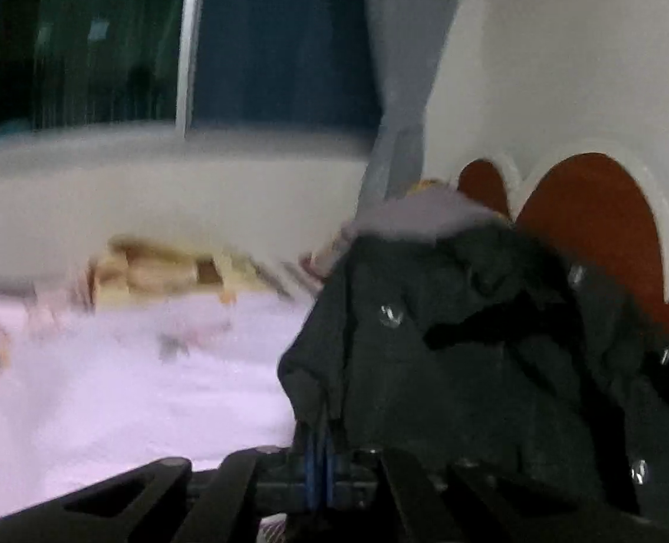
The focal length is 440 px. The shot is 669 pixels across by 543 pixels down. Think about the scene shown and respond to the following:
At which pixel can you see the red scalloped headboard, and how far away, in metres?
[592,233], 1.251 metres

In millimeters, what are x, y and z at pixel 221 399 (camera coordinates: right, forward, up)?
(-123, 455, -138)

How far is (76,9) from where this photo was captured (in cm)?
107.1

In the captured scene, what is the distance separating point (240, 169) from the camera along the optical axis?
4.914ft

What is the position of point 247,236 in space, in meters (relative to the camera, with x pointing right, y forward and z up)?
(-0.310, 1.568, 0.129)

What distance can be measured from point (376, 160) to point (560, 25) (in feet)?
3.055

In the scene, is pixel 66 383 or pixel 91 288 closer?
pixel 66 383

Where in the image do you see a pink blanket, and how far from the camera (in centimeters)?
(68, 398), 41.9 centimeters

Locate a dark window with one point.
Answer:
[156,45]

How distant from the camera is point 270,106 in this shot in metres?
1.505

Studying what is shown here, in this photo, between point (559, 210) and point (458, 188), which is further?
point (458, 188)

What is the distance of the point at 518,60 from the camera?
5.059ft

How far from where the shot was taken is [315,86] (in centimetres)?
154.4

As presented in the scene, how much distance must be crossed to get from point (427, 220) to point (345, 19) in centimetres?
83.4

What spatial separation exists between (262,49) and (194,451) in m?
1.410

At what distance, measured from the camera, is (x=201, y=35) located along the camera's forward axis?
4.269ft

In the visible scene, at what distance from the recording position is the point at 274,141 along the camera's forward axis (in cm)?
153.9

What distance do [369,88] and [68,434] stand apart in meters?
1.592

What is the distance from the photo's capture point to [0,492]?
1.137ft

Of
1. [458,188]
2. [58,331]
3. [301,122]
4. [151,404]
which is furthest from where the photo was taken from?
[458,188]
